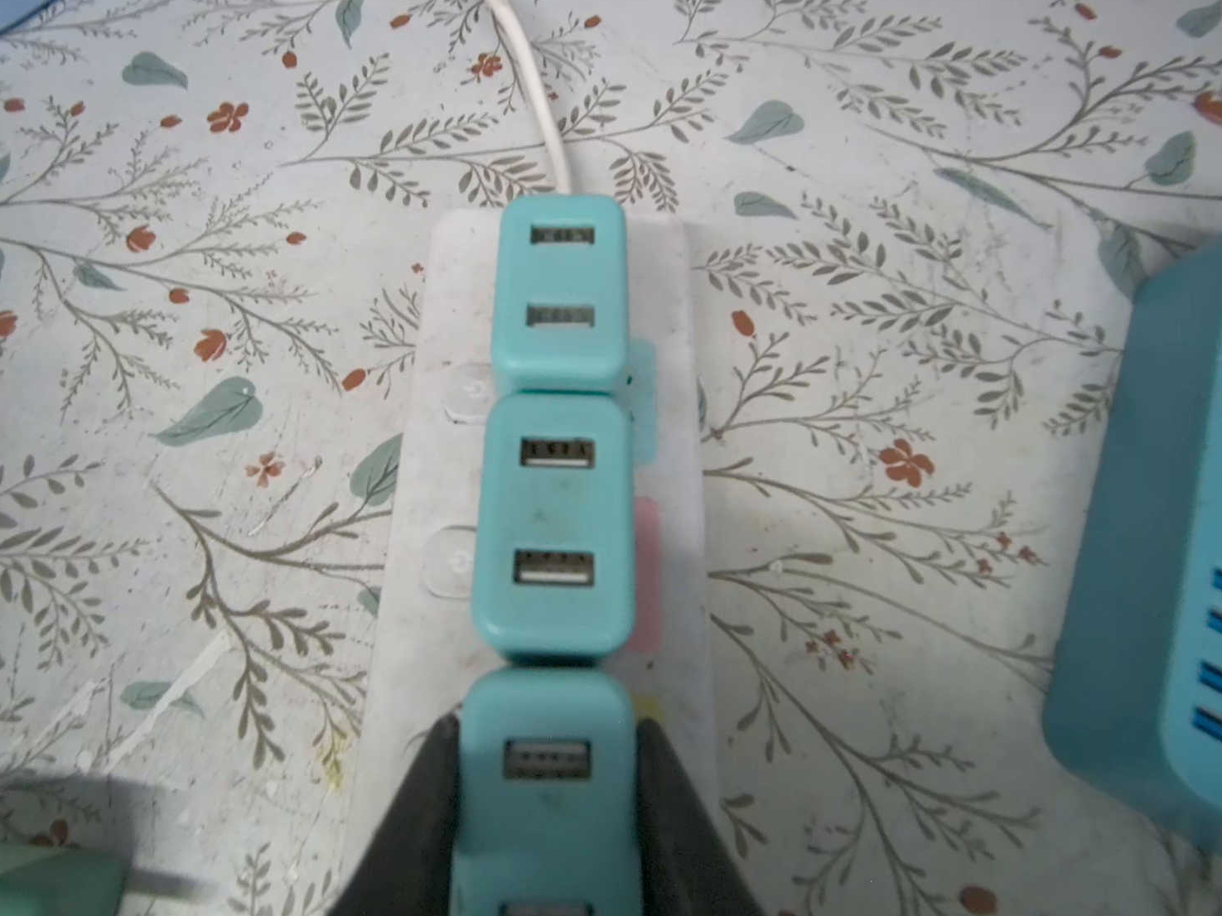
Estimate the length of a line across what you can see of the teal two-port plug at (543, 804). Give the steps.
Real size ≈ 2.4 cm
Edge pixels: (459, 804), (635, 804)
Size in pixels = 635 − 459 = 176 px
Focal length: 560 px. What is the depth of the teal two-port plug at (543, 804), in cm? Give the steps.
Distance from the camera = focal length × real size / size in pixels = 560 × 2.4 / 176 = 7.6 cm
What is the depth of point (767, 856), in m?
0.137
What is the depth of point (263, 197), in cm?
21.3
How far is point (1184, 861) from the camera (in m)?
0.134
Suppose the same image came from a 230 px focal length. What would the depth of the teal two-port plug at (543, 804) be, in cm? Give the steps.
Distance from the camera = focal length × real size / size in pixels = 230 × 2.4 / 176 = 3.1 cm
